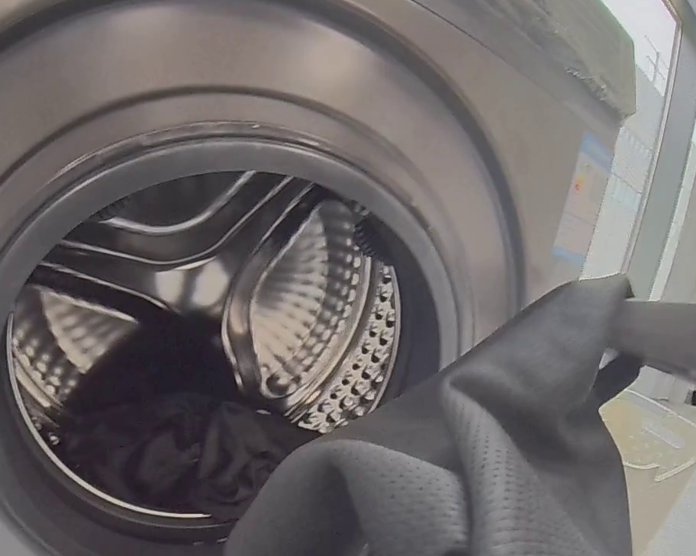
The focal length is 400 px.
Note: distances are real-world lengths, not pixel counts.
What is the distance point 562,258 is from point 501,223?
0.088 metres

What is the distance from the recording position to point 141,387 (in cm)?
45.9

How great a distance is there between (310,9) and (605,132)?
0.276m

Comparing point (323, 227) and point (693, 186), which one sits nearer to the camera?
point (323, 227)

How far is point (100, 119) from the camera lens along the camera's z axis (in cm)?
15.9

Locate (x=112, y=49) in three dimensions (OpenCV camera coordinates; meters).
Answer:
(-0.105, -0.100, 0.152)

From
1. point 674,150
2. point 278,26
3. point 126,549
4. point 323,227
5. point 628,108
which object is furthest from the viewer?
point 674,150

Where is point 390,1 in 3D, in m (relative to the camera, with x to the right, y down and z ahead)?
(0.018, -0.149, 0.188)

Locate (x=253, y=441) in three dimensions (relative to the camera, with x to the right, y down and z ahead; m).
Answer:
(-0.096, 0.158, 0.369)

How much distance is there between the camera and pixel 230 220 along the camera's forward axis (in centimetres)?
47.2

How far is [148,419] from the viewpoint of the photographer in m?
0.396

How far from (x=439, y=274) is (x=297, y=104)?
14.0 cm

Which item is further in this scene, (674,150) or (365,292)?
(674,150)

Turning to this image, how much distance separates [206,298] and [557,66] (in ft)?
1.428

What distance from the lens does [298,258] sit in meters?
0.553

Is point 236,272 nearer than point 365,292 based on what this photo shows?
Yes

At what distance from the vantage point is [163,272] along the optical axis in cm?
44.9

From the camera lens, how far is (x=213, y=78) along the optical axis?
17.6 centimetres

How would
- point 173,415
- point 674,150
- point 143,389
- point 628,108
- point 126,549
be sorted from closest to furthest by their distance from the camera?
point 126,549 → point 628,108 → point 173,415 → point 143,389 → point 674,150

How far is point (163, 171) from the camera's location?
173mm

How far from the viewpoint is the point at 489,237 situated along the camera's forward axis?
0.906 ft

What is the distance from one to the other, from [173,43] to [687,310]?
0.758ft

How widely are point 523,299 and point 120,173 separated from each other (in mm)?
292
